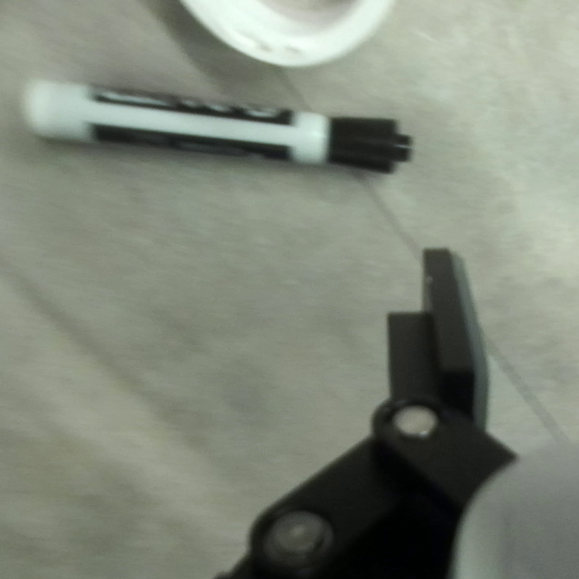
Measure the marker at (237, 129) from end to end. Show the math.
Physical size ≈ 11.2 cm
Edge pixels: (24, 106), (411, 148)
Size in pixels = √((411 − 24)² + (148 − 106)²) = 389 px
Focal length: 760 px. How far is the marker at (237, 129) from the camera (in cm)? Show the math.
Depth = focal length × physical size / size in pixels = 760 × 11.2 / 389 = 21.9 cm
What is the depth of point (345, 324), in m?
0.274
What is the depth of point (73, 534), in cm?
31.8
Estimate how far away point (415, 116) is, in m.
0.241
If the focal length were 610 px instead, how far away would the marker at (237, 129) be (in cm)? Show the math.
Depth = focal length × physical size / size in pixels = 610 × 11.2 / 389 = 17.6 cm
